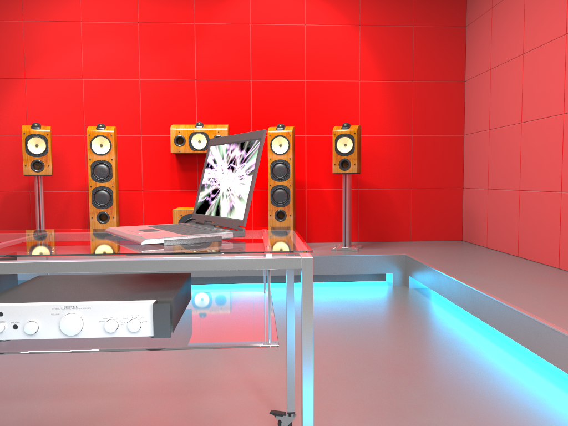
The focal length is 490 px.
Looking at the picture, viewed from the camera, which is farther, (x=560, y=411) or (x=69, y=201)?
(x=69, y=201)

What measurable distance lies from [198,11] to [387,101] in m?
1.89

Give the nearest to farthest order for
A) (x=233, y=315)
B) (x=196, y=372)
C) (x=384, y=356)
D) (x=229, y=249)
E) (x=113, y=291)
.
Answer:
(x=229, y=249) → (x=113, y=291) → (x=233, y=315) → (x=196, y=372) → (x=384, y=356)

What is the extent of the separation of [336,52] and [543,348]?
3.26 metres

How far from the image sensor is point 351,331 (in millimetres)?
2731

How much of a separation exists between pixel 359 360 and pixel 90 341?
1475 mm

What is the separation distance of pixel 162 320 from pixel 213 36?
3834 mm

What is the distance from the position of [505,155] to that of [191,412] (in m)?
3.18

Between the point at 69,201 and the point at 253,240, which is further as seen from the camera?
the point at 69,201

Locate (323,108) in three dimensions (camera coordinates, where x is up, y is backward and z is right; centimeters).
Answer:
(97, -454, 37)

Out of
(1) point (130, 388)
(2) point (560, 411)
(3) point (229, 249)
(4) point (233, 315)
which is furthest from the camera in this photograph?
(1) point (130, 388)

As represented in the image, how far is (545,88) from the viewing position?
10.9ft

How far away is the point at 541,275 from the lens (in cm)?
299

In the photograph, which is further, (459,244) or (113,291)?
(459,244)

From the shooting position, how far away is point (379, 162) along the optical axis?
181 inches

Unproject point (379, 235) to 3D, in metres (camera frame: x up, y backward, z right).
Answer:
(-0.21, -4.65, 0.90)

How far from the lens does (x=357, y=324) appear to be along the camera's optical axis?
286 centimetres

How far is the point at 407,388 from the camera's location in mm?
1983

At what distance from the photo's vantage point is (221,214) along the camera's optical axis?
1394mm

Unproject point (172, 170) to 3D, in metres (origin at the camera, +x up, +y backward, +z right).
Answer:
(0.39, -4.49, -1.02)

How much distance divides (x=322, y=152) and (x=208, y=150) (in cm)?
308

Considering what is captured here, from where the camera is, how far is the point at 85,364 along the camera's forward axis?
227cm

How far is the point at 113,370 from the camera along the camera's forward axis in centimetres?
219
